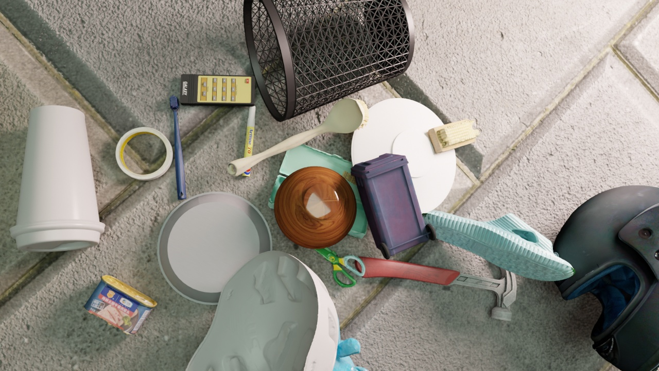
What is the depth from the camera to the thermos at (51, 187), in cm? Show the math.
Edges: (77, 109), (53, 251)
Actual span parallel to the image plane ~ 23.5 cm
Apparent span = sqrt((77 - 53)**2 + (251 - 109)**2) = 144 px
Focal length ~ 470 px
Distance = focal length * actual span / apparent span = 470 * 23.5 / 144 = 76.7 cm
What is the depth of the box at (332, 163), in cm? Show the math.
Edges: (271, 190), (367, 223)
Actual span parallel to the image plane ~ 18.6 cm
Apparent span = sqrt((367 - 271)**2 + (223 - 190)**2) = 102 px
Distance = focal length * actual span / apparent span = 470 * 18.6 / 102 = 85.7 cm
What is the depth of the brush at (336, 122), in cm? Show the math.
Edges: (229, 174), (366, 105)
Actual span parallel to the image plane ~ 27.0 cm
Apparent span = sqrt((366 - 229)**2 + (174 - 105)**2) = 153 px
Distance = focal length * actual span / apparent span = 470 * 27.0 / 153 = 82.9 cm
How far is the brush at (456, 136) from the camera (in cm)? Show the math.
Edges: (432, 144), (478, 130)
Actual span parallel to the image plane ~ 9.4 cm
Apparent span = sqrt((478 - 432)**2 + (144 - 130)**2) = 48 px
Distance = focal length * actual span / apparent span = 470 * 9.4 / 48 = 92.0 cm
